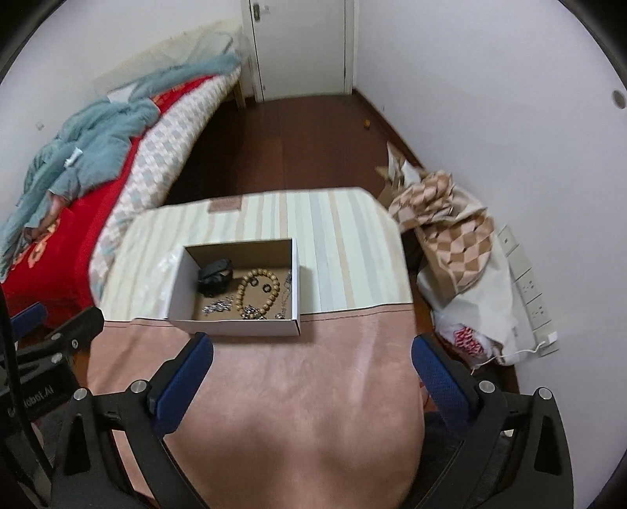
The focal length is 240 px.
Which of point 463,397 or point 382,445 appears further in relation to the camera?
point 382,445

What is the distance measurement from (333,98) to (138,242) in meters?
2.126

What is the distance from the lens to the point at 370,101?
1597 mm

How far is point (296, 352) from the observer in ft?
1.046

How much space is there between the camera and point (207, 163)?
133.2 centimetres

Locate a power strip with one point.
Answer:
(525, 286)

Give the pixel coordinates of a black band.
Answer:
(213, 276)

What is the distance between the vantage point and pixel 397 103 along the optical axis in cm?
119.1

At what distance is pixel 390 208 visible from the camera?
2.514ft

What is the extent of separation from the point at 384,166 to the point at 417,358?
1.340 meters

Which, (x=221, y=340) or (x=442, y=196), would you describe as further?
(x=442, y=196)

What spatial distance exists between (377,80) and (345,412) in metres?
1.919

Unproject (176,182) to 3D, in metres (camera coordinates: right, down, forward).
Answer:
(-0.828, -0.514, 1.248)

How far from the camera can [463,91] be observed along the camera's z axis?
1.989 feet

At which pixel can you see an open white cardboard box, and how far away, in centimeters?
[234, 327], 29.4 centimeters

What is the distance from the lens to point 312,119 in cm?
158.3

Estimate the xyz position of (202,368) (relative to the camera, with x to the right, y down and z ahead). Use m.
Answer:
(-0.050, 0.047, 0.096)

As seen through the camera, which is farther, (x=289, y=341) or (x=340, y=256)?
(x=340, y=256)

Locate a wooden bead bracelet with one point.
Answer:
[256,291]

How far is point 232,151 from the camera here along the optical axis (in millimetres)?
1383

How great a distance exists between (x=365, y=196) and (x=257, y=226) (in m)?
0.218
